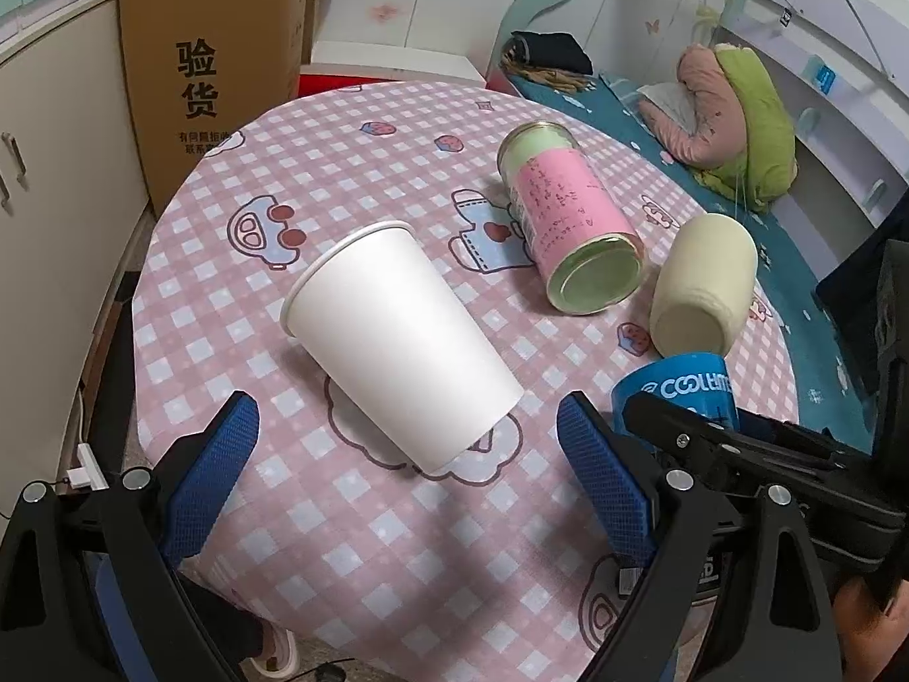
the white paper cup at (372, 309) real width (centimetres): 6
the pink can at (588, 253)–the blue metal cup at (694, 381) distance (centimetres): 9
Distance (the teal mattress at (606, 110), the cardboard box at (210, 21)) (centimetres): 137
closer one (the teal mattress, the blue metal cup at (694, 381)): blue metal cup
the white paper cup at (372, 309) actual length (centimetres): 9
farther object (the white paper cup at (372, 309) | the pink can): pink can
